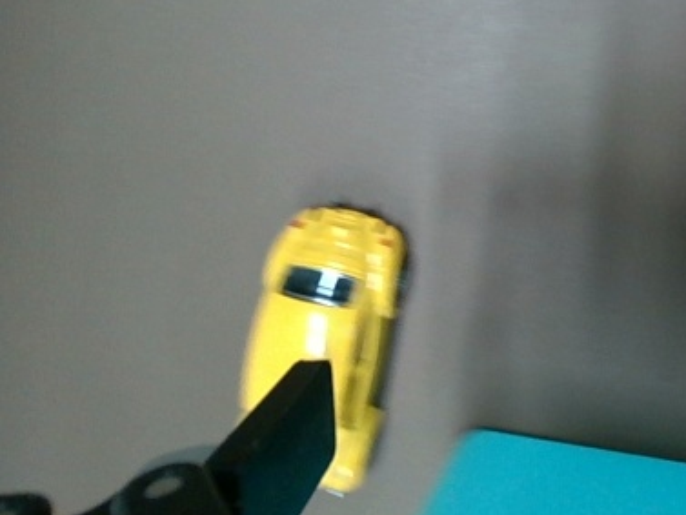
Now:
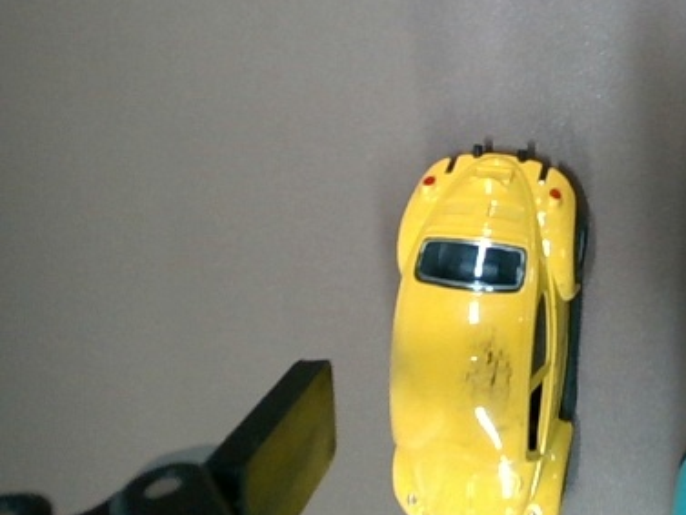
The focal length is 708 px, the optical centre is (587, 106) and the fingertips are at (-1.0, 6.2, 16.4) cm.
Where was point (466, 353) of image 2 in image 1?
[309, 343]
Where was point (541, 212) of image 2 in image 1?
[376, 255]
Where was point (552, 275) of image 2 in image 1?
[378, 300]
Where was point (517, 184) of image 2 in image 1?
[361, 233]
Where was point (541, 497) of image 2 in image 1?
[351, 458]
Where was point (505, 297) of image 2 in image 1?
[339, 311]
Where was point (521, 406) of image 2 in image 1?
[344, 388]
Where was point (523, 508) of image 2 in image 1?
[336, 463]
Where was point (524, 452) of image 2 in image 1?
[342, 421]
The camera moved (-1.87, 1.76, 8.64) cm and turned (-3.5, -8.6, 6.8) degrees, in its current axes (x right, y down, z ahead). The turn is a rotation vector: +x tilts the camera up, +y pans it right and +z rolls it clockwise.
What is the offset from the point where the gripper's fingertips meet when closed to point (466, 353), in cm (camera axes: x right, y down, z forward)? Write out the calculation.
Match in image 1: (309, 343)
Lens distortion: too large to triangulate
Depth ≈ 16.4 cm
Right of the camera = (x - centre x) · depth / focal length = (466 - 587) · 16.4 / 708 = -2.8 cm
Down from the camera = (y - centre y) · depth / focal length = (353 - 106) · 16.4 / 708 = 5.7 cm
Offset = (right, down, depth) - fingertips = (-2.8, 5.7, 16.4) - (-1.0, 6.2, 16.4) = (-1.8, -0.5, 0.0) cm
Is that point where the fingertips would close? yes
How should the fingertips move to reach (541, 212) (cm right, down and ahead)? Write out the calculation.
Match in image 1: (376, 255)
Lens distortion: small
With the camera's turn undone = (376, 255) rotated by (3.5, 8.6, -6.8) degrees = (505, 223)
Parallax in x = 505 - 541 = -36 px
Pixels from centre = 505 - 587 = -82 px
Depth = (focal length · move right - pixels from centre · move ahead) / parallax = (708 · (-1.87) - (-82) · 8.64) / (-36) = (-1323.96 - (-708.48)) / (-36) = -615.48 / (-36) = 17.1 cm
Right of the camera = (x - centre x) · depth / focal length = (541 - 587) · 17.1 / 708 = -1.1 cm
Down from the camera = (y - centre y) · depth / focal length = (212 - 106) · 17.1 / 708 = 2.6 cm
Offset = (right, down, depth) - fingertips = (-1.1, 2.6, 17.1) - (-1.0, 6.2, 16.4) = (-0.1, -3.6, 0.7) cm
Is that point where the fingertips would close? no
